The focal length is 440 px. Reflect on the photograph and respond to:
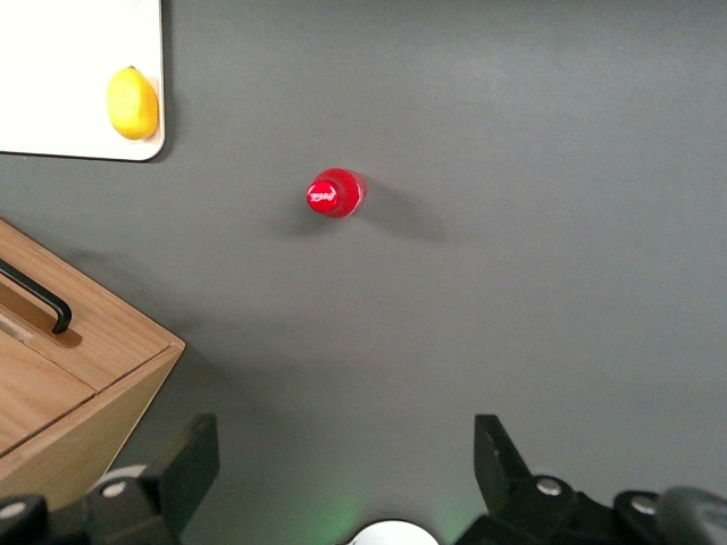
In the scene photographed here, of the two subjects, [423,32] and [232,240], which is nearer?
[423,32]

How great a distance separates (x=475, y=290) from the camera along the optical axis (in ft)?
1.91

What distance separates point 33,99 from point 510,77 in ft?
1.97

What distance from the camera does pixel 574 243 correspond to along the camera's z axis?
0.56 meters

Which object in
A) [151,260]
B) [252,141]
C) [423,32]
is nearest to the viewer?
[423,32]

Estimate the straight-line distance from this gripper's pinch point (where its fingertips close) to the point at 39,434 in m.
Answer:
0.36

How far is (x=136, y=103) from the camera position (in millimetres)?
511

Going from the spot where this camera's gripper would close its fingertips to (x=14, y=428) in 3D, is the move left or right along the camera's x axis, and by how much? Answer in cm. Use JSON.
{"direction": "left", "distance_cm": 28.8}

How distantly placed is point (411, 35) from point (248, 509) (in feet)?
2.32

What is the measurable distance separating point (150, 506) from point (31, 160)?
2.130 ft

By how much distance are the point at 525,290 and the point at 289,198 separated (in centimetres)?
33.3

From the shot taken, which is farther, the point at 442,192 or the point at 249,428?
the point at 249,428

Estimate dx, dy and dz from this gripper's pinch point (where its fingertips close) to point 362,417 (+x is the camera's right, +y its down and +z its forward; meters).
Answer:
(0.001, 0.154, 0.473)

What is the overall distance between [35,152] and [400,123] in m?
0.48

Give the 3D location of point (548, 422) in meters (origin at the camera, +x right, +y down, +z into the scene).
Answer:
(0.253, 0.212, 0.614)

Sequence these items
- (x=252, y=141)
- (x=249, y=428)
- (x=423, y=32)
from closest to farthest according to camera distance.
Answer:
1. (x=423, y=32)
2. (x=252, y=141)
3. (x=249, y=428)

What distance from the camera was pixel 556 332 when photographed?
58.7 centimetres

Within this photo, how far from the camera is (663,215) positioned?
0.55 meters

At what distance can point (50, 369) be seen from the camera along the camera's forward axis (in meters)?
0.44

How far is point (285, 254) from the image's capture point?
58.4cm

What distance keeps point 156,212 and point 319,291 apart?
24.2 cm

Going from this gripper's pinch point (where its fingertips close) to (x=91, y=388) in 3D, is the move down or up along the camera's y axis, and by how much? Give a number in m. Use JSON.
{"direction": "down", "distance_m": 0.067}

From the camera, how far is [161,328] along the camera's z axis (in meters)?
0.61

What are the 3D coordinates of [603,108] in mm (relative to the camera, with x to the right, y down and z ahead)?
(285, -200, 527)

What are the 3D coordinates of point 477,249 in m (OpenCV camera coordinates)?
(0.142, -0.031, 0.570)

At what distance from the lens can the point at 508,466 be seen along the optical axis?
4.18 inches
